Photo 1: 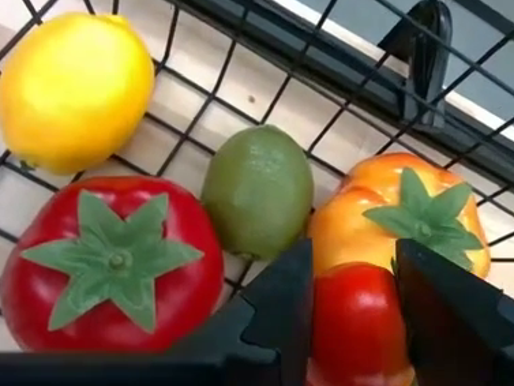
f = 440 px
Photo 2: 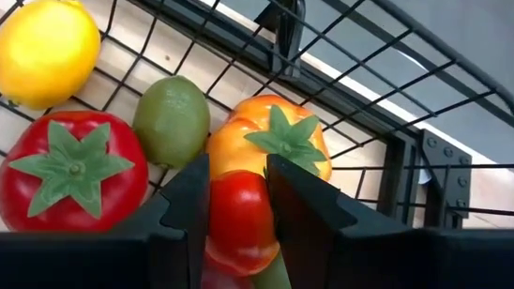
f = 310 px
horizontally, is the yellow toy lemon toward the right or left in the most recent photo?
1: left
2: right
1: left

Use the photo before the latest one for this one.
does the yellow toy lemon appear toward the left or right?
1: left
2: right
1: left

